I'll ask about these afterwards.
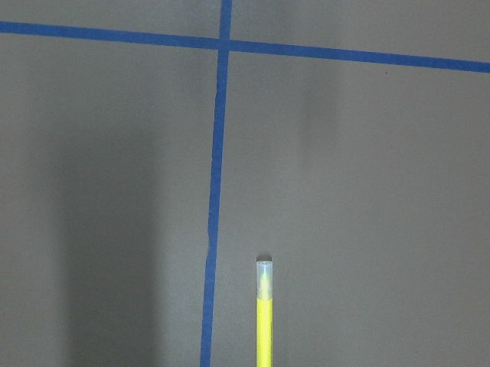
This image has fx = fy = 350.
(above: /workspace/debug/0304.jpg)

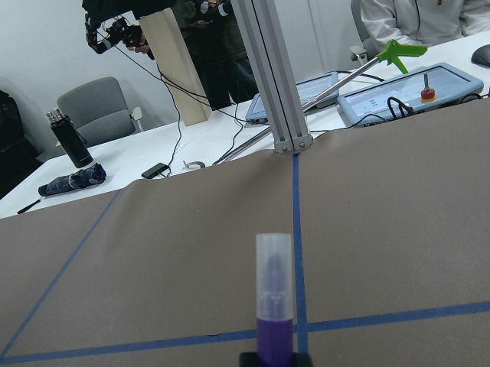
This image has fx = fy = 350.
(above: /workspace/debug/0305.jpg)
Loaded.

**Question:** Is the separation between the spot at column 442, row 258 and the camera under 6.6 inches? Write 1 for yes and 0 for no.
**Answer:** 0

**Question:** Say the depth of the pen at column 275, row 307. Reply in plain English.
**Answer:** Approximately 5.4 inches.

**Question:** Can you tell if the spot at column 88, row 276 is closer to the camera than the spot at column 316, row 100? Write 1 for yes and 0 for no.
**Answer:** 1

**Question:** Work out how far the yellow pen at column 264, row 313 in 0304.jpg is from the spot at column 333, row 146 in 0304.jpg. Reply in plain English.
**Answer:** About 7.1 inches.

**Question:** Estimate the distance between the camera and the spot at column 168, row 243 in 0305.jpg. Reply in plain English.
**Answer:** 21.7 inches, roughly.

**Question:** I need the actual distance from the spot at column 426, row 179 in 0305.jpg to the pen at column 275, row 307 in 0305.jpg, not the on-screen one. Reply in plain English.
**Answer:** roughly 16.1 inches

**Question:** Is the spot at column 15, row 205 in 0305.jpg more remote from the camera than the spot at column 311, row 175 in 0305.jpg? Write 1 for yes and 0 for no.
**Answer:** 1

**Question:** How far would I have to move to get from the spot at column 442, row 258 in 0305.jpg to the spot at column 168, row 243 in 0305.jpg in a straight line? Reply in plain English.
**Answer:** Roughly 14.7 inches.

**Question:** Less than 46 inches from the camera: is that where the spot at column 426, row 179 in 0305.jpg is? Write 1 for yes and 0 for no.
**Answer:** 1

